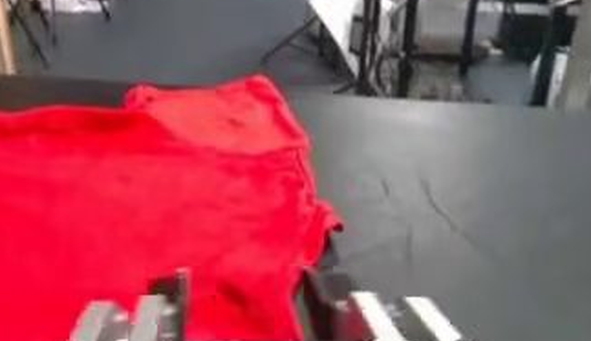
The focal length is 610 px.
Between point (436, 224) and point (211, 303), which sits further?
point (436, 224)

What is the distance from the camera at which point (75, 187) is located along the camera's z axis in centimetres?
39.5

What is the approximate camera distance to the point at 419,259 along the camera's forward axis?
1.195ft

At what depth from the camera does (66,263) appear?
32.5 cm

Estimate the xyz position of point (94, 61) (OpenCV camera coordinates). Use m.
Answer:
(-1.134, -0.612, 3.263)

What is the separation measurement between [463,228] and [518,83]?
301.0 centimetres

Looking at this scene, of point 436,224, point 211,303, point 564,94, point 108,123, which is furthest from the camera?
point 564,94

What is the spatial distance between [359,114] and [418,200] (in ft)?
0.493

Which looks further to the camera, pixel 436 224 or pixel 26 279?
pixel 436 224

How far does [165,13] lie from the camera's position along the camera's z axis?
171.45 inches

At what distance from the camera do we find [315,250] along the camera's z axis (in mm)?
351

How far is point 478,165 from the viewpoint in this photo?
476 mm

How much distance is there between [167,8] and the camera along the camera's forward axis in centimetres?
447.8

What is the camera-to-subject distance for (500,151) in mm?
502

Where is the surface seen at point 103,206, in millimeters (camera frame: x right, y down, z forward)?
(-124, 23, 377)

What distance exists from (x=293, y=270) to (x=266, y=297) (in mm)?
31

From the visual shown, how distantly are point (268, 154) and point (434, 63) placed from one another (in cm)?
303.7

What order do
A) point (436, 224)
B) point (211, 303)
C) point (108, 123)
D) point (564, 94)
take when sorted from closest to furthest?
point (211, 303) → point (436, 224) → point (108, 123) → point (564, 94)

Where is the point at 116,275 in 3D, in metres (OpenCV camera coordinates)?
(-0.097, 0.056, 0.317)

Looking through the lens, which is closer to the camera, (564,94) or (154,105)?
(154,105)

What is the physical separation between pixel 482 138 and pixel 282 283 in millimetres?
277

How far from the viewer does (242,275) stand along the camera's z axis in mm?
315

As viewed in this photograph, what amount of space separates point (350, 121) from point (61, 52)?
10.703ft
